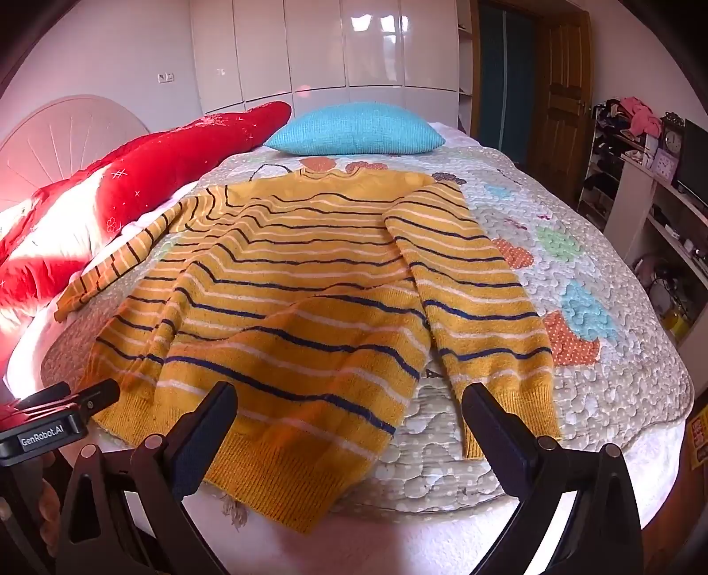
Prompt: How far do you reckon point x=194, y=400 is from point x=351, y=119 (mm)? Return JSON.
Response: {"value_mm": 649}

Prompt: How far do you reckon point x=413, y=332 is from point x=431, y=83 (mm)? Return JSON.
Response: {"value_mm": 2202}

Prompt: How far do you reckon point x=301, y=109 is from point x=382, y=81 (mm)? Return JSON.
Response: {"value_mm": 675}

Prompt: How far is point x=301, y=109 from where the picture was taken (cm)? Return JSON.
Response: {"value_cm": 171.8}

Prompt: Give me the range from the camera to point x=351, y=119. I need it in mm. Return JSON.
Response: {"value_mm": 544}

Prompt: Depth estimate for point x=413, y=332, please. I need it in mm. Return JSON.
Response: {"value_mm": 190}

